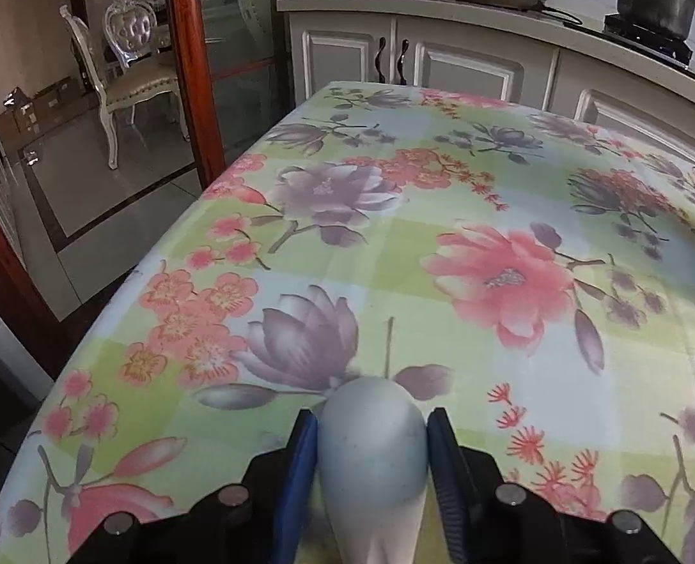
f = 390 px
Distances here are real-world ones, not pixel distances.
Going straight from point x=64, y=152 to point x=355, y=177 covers 3.481 m.
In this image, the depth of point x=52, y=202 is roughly 1.872 m.
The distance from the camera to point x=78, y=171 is 2.156 m.
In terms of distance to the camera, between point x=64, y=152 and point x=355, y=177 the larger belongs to point x=64, y=152.
